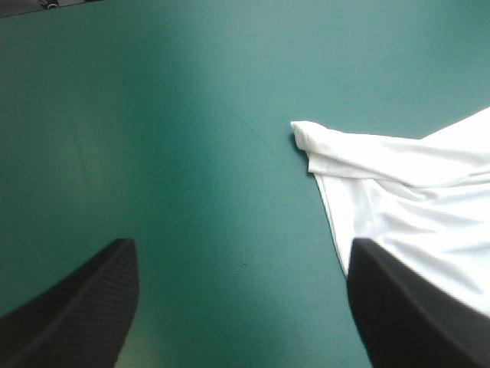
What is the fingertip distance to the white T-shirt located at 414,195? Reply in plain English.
The white T-shirt located at 414,195 sits 36.7 cm from the gripper's fingertips.
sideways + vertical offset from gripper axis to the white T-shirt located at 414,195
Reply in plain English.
The sideways and vertical offset from the gripper's axis to the white T-shirt located at 414,195 is 19.6 cm right and 11.4 cm down.
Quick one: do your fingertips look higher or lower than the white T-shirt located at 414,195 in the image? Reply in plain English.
The fingertips are lower in the image.
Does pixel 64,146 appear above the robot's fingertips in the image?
Yes.
